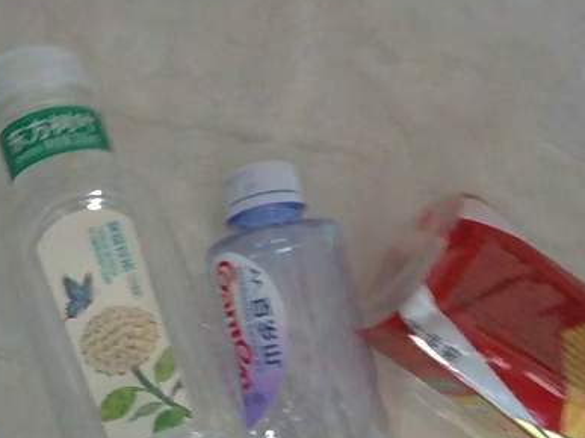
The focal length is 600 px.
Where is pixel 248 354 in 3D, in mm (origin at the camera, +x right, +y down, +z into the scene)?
(-16, 48, 212)

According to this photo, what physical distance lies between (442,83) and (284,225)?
14.1 cm

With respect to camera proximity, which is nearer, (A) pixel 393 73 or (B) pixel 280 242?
(B) pixel 280 242

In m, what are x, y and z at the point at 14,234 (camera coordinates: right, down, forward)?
(-0.095, 0.005, 0.200)

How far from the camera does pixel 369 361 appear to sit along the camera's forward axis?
8.92 inches

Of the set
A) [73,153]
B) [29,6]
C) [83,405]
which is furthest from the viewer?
[29,6]

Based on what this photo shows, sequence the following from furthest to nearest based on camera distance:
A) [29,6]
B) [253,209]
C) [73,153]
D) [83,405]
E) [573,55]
[573,55], [29,6], [253,209], [73,153], [83,405]

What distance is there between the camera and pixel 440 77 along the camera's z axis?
314 millimetres

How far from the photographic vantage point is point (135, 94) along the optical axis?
0.27 metres

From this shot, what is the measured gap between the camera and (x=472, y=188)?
0.985 feet

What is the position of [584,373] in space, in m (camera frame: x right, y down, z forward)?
(0.106, 0.056, 0.215)

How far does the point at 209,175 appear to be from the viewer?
0.27 m

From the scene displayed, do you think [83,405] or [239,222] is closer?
[83,405]

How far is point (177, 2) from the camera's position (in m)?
0.29

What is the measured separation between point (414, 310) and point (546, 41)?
0.681 feet

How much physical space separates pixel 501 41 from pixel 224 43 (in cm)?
15.4

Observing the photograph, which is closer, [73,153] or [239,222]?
[73,153]

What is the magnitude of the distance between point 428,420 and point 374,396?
5.1 cm

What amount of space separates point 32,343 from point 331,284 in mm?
122

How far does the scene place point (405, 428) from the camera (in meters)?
0.26

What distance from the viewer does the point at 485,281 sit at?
0.22m

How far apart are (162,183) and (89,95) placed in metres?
0.05

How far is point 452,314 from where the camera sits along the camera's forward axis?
21.3 cm
